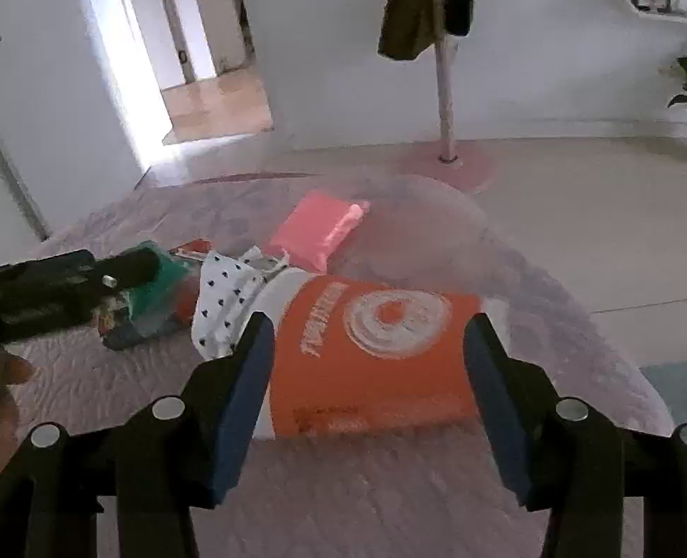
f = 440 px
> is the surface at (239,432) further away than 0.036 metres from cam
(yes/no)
yes
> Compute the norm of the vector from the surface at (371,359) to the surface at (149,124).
about 2.33 metres
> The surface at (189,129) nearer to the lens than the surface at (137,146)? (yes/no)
no
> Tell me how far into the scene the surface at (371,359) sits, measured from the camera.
about 0.17 metres
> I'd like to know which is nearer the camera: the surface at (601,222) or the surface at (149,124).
the surface at (601,222)
